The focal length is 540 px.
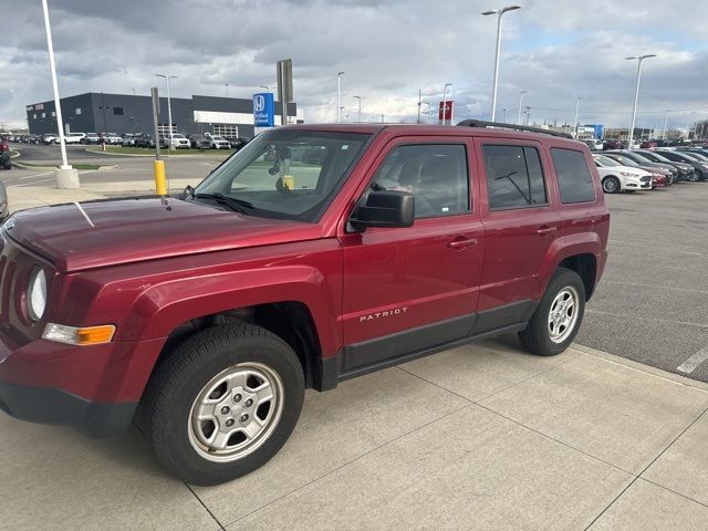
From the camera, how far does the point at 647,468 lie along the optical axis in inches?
123

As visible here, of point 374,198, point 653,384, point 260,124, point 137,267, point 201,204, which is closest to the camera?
point 137,267

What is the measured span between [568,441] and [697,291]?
5003 millimetres

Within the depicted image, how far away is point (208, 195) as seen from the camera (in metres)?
3.64

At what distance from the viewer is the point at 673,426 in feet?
11.8

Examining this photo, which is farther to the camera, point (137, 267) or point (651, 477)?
point (651, 477)

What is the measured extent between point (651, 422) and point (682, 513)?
0.98m

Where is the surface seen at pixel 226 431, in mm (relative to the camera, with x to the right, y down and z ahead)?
(-664, 866, 2820)

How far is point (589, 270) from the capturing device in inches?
195

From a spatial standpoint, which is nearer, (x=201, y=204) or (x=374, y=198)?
(x=374, y=198)

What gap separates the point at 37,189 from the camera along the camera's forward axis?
17703mm

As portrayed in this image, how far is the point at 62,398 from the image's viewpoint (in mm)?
2369

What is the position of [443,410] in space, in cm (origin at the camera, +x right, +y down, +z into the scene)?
(61, 99, 370)

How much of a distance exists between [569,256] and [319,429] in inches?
99.4

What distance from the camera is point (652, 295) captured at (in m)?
6.86

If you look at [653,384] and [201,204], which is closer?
[201,204]

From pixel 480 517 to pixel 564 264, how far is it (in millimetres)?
2833

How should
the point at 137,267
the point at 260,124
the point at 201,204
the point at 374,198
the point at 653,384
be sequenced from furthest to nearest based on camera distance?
the point at 260,124
the point at 653,384
the point at 201,204
the point at 374,198
the point at 137,267

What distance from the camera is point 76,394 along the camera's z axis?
7.77ft

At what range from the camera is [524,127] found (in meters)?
4.61

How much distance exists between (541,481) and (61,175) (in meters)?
19.0

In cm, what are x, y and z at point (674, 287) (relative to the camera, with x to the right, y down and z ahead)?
(433, 29, 733)

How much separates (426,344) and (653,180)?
2308cm
